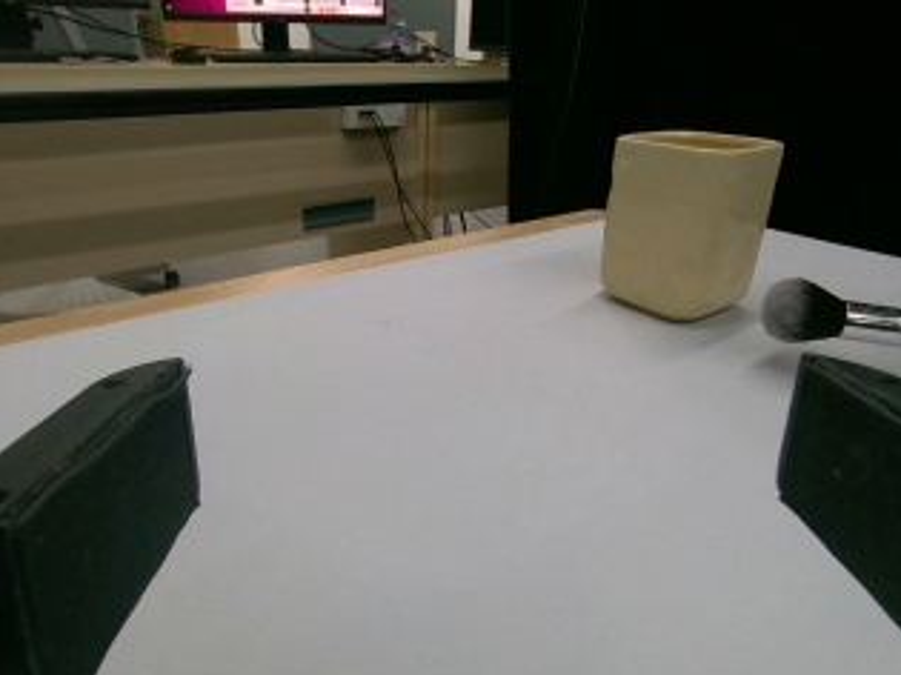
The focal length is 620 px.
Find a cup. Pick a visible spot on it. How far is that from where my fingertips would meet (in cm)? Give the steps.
Where the fingertips would meet: at (474, 384), depth ≈ 11.4 cm
Cup: at (690, 187), depth ≈ 36.4 cm
Forward = object depth - fingertip depth = 36.4 - 11.4 = 25.0 cm
Right of the fingertips ≈ 14.9 cm
Down from the fingertips ≈ -9.9 cm
Distance = √(forward² + right² + down²) = √(25.0² + 14.9² + (-9.9)²) = 30.7 cm
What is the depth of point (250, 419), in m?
0.298
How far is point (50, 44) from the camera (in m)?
1.762
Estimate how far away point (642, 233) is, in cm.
39.7
